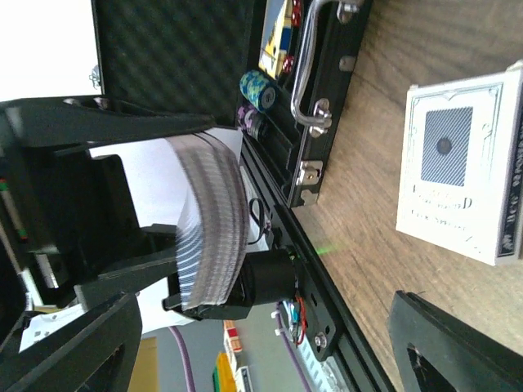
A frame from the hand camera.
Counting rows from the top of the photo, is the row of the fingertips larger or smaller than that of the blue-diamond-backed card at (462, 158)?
larger
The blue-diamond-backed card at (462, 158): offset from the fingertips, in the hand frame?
right 10.0 centimetres / up 2.1 centimetres / forward 8.3 centimetres
